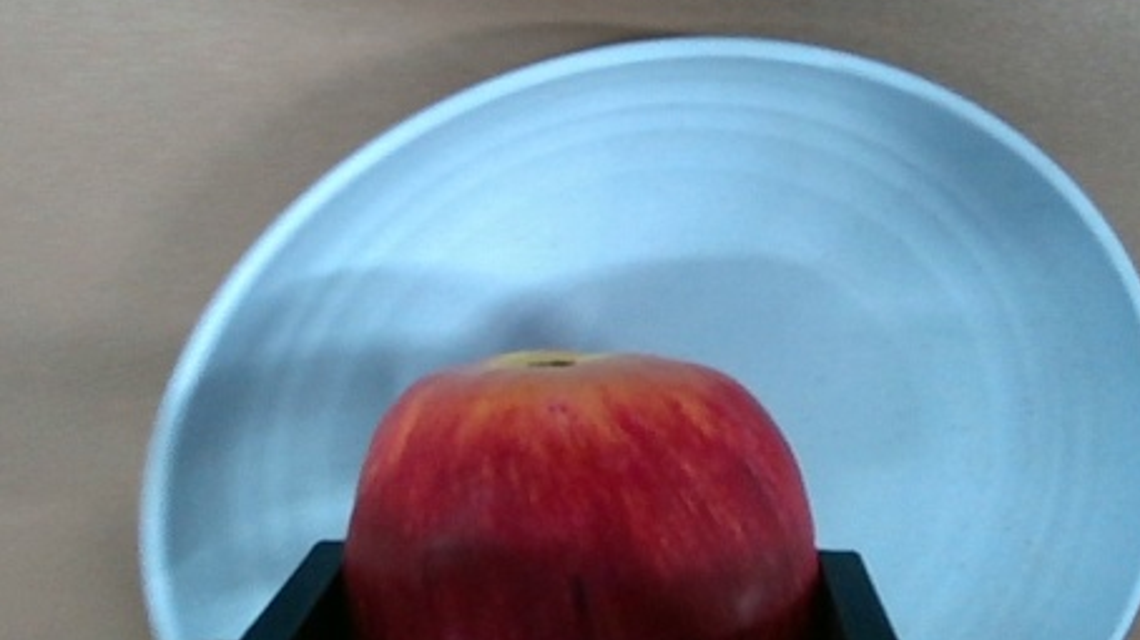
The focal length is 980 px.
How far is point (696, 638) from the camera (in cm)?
12.5
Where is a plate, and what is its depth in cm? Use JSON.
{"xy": [794, 217], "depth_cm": 18.9}
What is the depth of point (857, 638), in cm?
12.8
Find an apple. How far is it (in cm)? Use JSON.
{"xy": [581, 558], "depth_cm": 12.2}
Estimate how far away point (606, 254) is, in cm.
18.6
